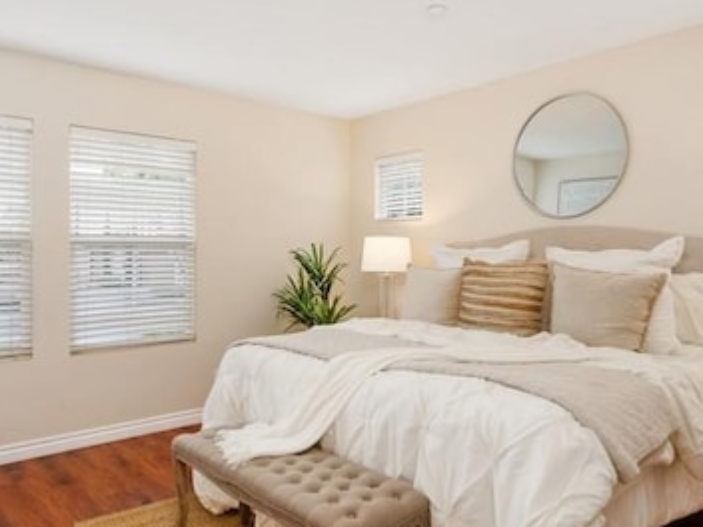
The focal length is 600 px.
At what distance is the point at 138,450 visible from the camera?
390cm

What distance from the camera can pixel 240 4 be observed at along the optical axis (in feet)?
9.71

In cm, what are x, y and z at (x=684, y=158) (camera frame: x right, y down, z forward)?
(179, -57, 319)

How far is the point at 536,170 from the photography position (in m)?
3.87

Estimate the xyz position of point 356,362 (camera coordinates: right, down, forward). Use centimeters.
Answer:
(2, 40, 246)

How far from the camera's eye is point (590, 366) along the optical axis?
2.34m

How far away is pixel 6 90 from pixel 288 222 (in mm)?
2188

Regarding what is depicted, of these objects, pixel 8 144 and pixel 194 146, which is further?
pixel 194 146

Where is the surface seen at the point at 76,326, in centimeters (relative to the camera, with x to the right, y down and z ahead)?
(-178, 40, 396)

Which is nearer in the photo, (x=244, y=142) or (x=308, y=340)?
(x=308, y=340)

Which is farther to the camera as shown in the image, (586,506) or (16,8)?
(16,8)

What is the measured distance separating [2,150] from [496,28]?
2.97 metres

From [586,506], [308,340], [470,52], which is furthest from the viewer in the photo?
[470,52]

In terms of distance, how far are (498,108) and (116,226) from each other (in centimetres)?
275

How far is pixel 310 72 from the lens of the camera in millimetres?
4040

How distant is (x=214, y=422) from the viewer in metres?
2.94

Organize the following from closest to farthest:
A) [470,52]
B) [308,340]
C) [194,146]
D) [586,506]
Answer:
[586,506] < [308,340] < [470,52] < [194,146]

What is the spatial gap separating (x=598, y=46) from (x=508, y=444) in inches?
105

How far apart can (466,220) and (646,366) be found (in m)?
2.14

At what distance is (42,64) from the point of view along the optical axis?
3768mm

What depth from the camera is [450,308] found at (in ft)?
11.5

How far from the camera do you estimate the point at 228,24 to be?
3215 millimetres

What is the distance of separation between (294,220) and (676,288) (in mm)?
3008
